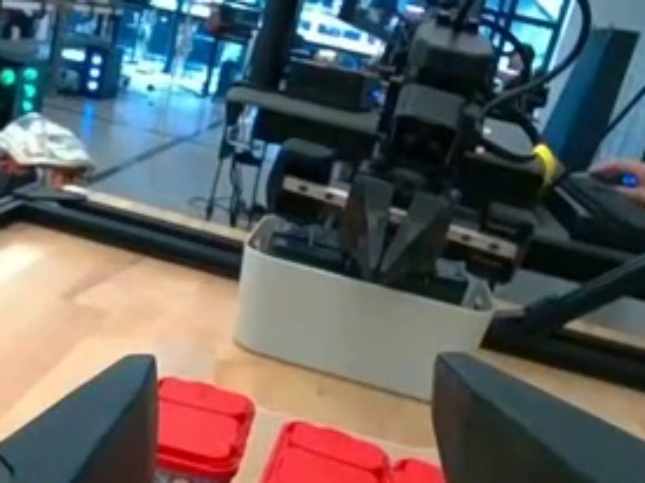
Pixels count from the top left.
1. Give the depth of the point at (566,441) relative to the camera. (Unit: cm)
The depth is 7.8 cm.
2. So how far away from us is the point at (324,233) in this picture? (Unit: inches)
I'd estimate 25.5 in.
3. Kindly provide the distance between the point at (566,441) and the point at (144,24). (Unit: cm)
Estimated: 524.5 cm.
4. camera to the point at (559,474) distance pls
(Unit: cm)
7.4 cm from the camera.
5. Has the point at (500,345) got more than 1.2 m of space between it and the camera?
No.
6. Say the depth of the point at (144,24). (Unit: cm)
It's roughly 496.9 cm from the lens.
